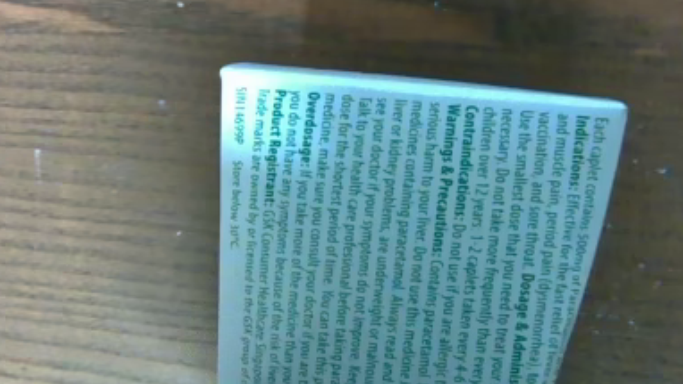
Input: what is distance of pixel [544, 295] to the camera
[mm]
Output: 70 mm
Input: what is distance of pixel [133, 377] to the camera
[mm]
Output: 125 mm
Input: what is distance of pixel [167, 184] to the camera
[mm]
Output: 120 mm
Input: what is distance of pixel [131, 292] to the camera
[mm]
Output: 123 mm
